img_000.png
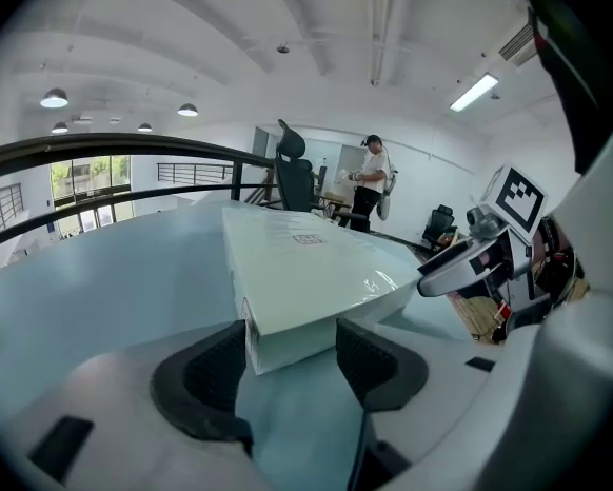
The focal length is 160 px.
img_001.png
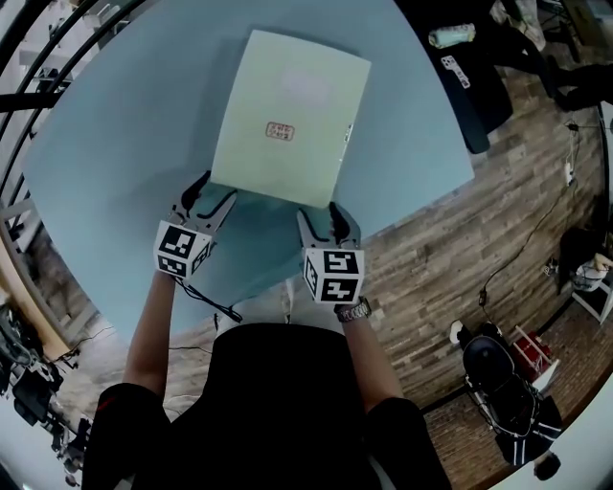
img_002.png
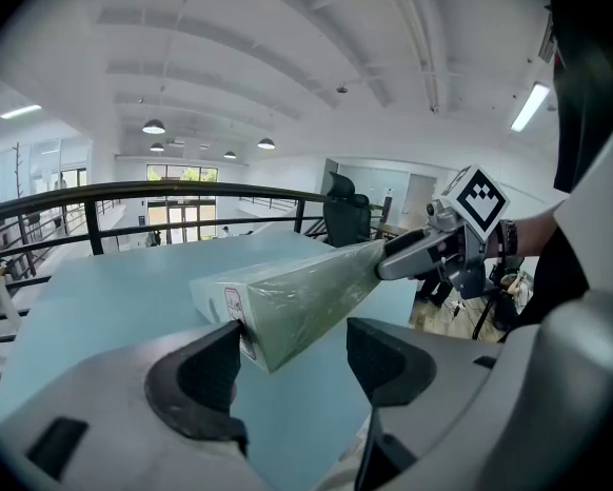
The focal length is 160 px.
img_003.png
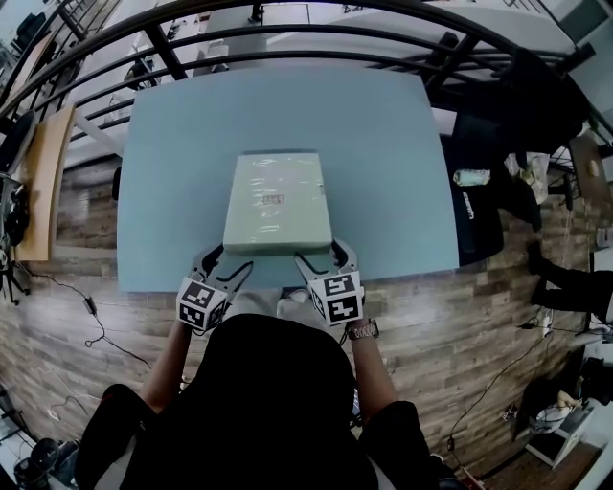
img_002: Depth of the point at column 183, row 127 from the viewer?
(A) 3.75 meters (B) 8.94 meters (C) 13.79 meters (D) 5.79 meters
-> (A)
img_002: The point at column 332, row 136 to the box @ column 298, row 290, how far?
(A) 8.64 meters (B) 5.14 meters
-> (B)
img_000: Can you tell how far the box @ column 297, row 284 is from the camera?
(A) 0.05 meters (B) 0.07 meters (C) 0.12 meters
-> (C)
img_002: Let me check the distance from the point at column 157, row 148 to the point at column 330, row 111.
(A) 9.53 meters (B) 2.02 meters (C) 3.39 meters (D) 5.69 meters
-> (D)
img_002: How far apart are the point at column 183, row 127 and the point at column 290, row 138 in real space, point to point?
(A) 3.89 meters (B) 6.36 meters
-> (A)
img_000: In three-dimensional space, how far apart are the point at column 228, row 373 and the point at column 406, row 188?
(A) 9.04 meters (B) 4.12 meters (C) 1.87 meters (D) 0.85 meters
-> (B)
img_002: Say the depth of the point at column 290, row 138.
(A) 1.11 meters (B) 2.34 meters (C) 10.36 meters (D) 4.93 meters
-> (D)
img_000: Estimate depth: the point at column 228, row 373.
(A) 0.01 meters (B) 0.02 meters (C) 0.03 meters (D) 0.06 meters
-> (D)
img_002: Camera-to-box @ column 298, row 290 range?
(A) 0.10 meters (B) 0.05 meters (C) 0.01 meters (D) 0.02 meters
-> (A)
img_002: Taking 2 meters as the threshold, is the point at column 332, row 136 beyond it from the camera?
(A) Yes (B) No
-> (A)
